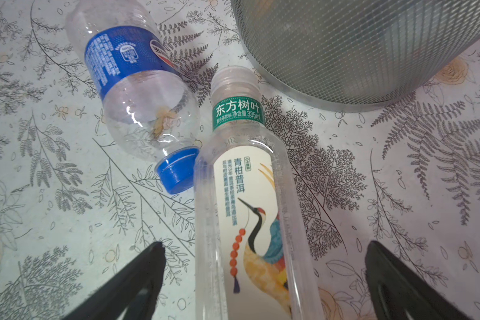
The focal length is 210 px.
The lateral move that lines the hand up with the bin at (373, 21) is 5.9 cm to the right.
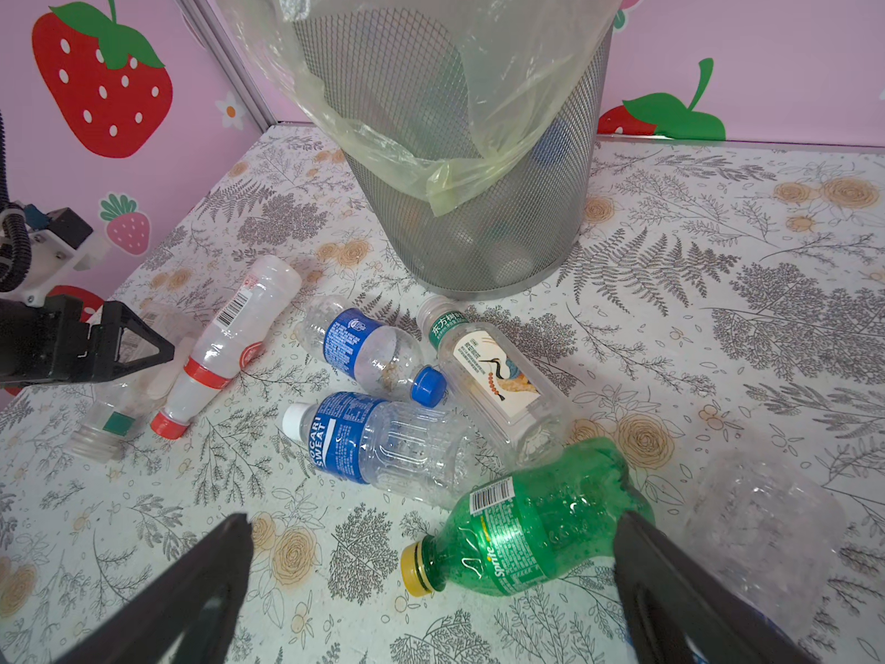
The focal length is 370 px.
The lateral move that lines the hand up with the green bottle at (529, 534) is 5.8 cm to the right.
